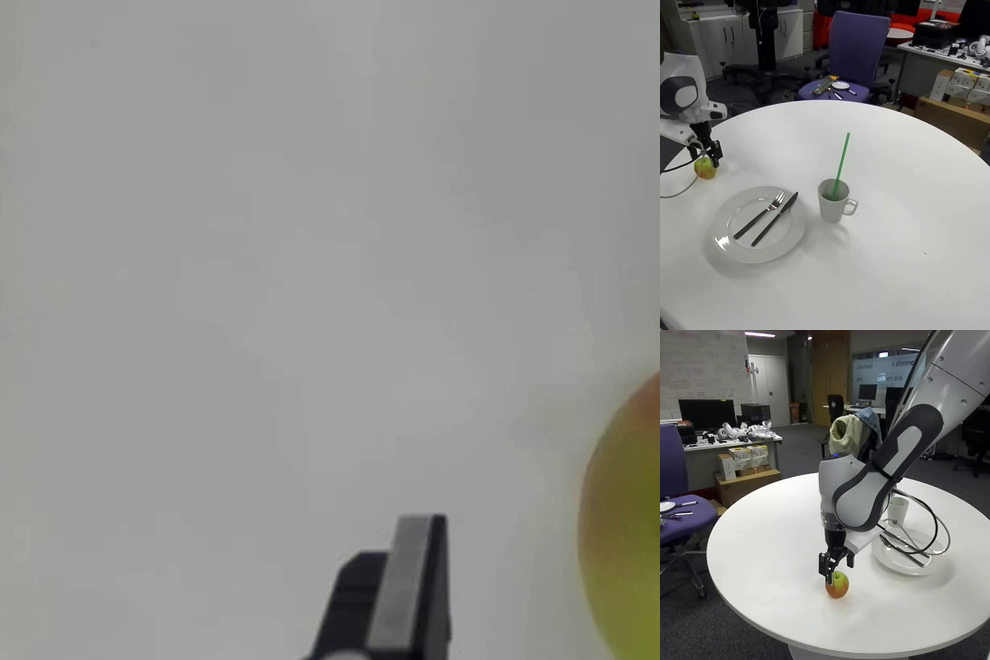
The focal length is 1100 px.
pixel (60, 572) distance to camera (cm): 23.4
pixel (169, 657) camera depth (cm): 23.5
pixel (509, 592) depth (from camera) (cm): 22.3
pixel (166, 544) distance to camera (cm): 23.0
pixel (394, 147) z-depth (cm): 21.0
